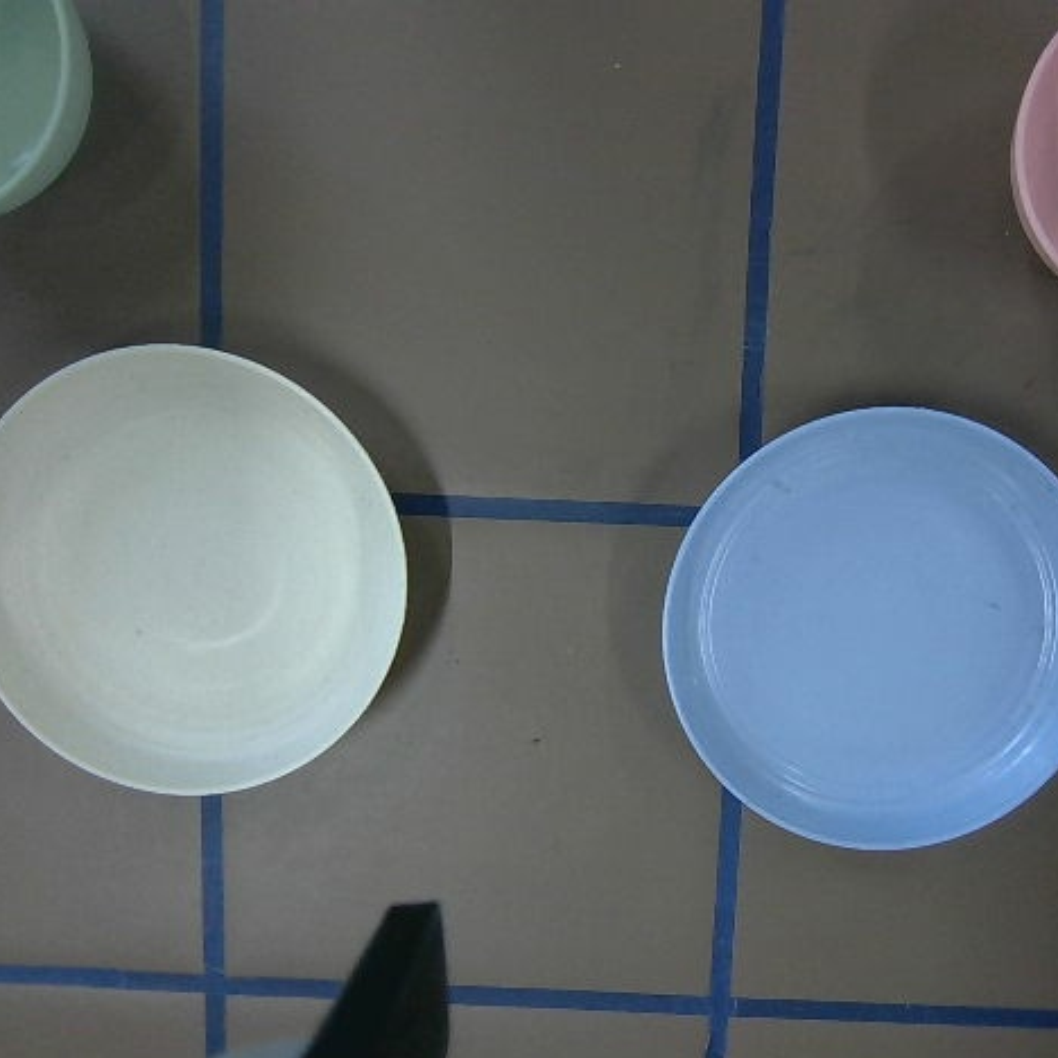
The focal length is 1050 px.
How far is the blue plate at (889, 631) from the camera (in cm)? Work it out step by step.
Actual size ≈ 20.2 cm
Edge pixels: (818, 421), (956, 834)
Size in pixels = √((956 − 818)² + (834 − 421)²) = 435 px
Depth = focal length × actual size ÷ size in pixels = 1050 × 20.2 ÷ 435 = 48.8 cm
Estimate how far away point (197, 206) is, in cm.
46.8
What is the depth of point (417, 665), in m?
0.494
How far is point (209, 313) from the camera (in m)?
0.474
